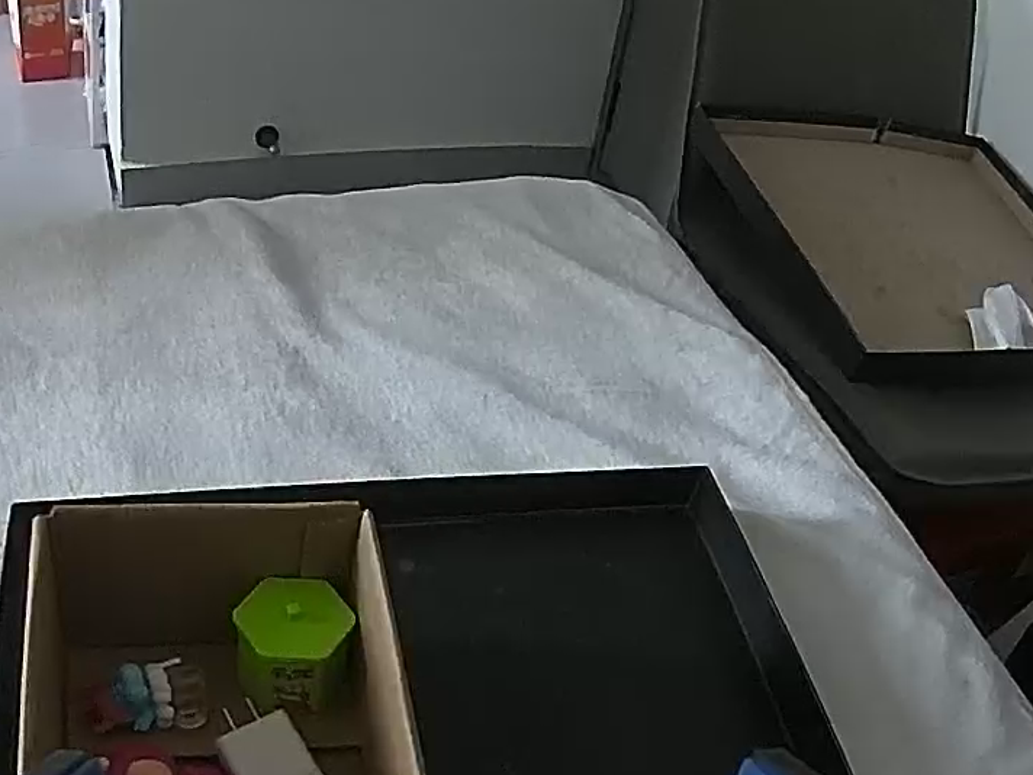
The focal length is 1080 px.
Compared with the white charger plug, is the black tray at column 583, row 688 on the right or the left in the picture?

right

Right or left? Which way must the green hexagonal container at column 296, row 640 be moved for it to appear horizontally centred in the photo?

right

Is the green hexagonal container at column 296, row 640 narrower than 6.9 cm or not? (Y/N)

Y

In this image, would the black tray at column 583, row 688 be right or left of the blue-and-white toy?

right

